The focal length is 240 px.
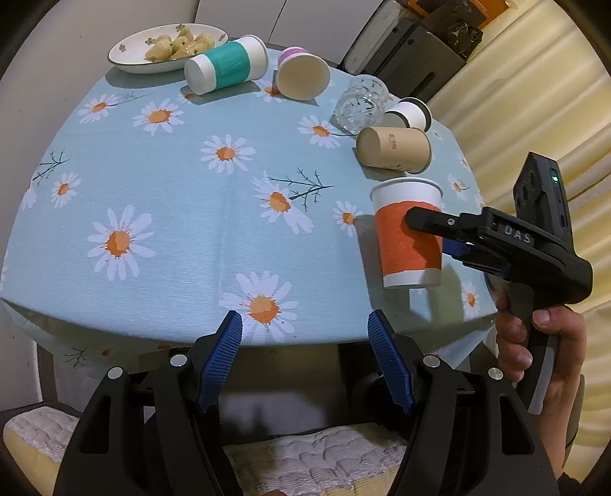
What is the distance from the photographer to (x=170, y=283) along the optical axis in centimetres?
15.7

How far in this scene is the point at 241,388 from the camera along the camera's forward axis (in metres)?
0.504

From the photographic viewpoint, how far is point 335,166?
265 mm

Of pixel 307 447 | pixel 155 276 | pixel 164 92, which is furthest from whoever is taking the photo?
pixel 307 447

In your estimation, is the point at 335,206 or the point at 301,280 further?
the point at 335,206

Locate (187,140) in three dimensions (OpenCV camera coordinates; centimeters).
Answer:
(-12.3, -11.8, 20.1)

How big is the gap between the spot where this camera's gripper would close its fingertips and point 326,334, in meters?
0.072

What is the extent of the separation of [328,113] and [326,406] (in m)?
0.686

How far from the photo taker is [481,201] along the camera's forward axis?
0.435 m

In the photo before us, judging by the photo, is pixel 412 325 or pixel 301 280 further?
pixel 412 325

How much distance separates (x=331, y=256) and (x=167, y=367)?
0.173m

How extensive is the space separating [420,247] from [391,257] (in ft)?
0.089

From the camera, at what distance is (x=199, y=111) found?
8.59 inches

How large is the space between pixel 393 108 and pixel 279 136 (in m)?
0.200

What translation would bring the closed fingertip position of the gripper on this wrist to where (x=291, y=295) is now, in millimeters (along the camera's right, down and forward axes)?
(-12, -2, 62)

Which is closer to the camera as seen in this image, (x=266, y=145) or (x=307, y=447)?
(x=266, y=145)

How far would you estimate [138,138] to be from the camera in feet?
0.588

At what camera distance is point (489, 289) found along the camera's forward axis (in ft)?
1.084

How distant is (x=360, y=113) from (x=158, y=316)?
0.325 metres

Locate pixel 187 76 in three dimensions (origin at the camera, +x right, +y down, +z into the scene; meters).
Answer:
(-0.150, -0.224, 0.204)

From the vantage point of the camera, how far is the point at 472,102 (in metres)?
0.774

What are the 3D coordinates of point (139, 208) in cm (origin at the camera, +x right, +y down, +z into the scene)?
(-14.4, -4.1, 16.3)

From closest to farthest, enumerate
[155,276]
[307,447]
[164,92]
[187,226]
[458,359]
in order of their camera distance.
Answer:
1. [155,276]
2. [187,226]
3. [164,92]
4. [307,447]
5. [458,359]

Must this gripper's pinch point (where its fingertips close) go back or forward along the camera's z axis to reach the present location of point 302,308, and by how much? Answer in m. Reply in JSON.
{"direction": "forward", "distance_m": 0.062}

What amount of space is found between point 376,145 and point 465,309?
0.845ft

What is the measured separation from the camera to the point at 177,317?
0.497 feet

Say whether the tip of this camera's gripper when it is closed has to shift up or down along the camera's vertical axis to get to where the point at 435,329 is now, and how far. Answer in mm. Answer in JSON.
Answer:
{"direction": "down", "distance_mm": 55}
